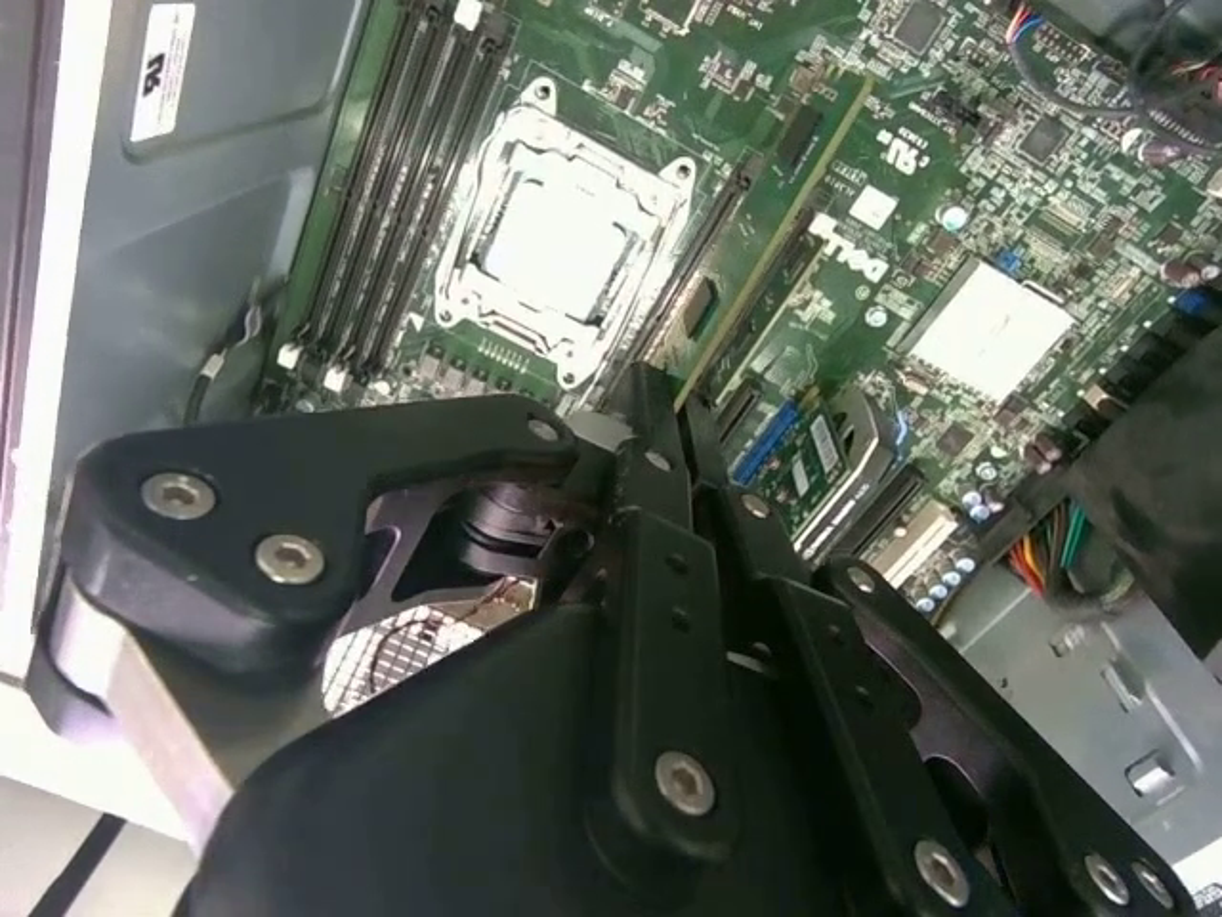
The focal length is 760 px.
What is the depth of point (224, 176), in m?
0.219
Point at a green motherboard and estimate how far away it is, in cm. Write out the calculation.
Location: (863, 218)
Opposite edges: (341, 114), (1121, 351)
Size in pixels = √((1121 − 341)² + (351 − 114)²) = 815 px
Actual size ≈ 30.6 cm
Distance = focal length × actual size / size in pixels = 760 × 30.6 / 815 = 28.5 cm
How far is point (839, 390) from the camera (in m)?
0.284
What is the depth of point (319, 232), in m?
0.294
